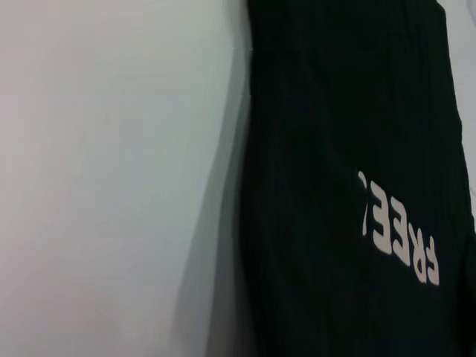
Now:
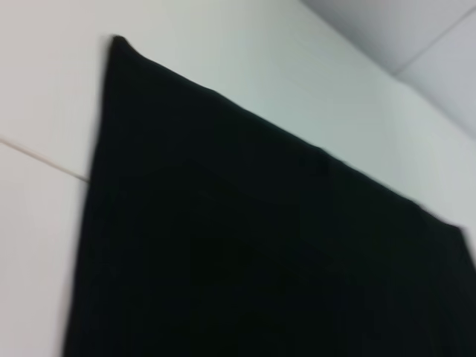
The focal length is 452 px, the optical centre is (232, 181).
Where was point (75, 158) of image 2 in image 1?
out of view
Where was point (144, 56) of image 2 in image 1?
out of view
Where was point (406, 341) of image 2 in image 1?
[409, 100]
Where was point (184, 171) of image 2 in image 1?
out of view
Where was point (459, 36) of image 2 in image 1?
out of view
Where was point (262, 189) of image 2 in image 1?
out of view
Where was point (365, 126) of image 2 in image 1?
out of view
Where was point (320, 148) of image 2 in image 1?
out of view
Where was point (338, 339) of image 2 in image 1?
[373, 69]
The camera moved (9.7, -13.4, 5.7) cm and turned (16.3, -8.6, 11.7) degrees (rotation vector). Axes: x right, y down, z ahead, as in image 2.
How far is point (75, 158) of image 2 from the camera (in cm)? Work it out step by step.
In image 1: out of view, so can't triangulate
Depth ≈ 29.3 cm
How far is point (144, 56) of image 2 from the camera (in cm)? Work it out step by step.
In image 1: out of view, so can't triangulate
Depth ≈ 39.1 cm
